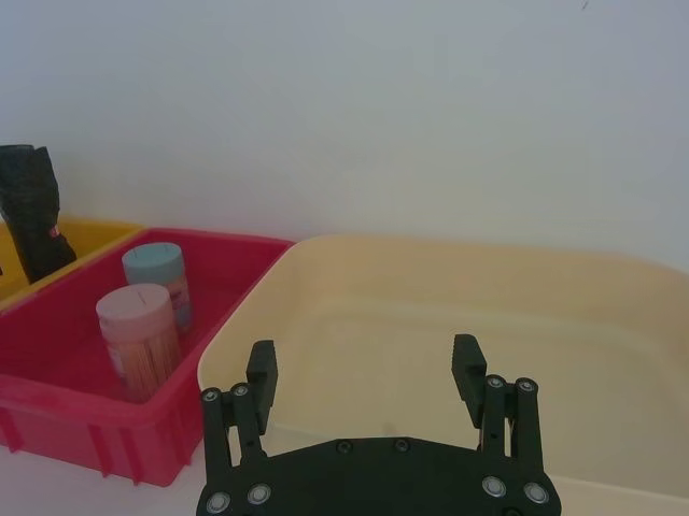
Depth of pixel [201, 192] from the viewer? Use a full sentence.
Seen from the camera, pixel [201, 192] lies at a depth of 457mm.

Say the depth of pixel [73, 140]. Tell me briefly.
The camera sees pixel [73, 140] at a depth of 461mm.

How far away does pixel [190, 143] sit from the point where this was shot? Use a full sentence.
As far as I can tell, pixel [190, 143] is 436mm from the camera.

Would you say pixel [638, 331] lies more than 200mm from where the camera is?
yes

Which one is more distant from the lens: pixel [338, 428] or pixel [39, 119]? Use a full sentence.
Between pixel [39, 119] and pixel [338, 428], the one that lies farther from the camera is pixel [39, 119].

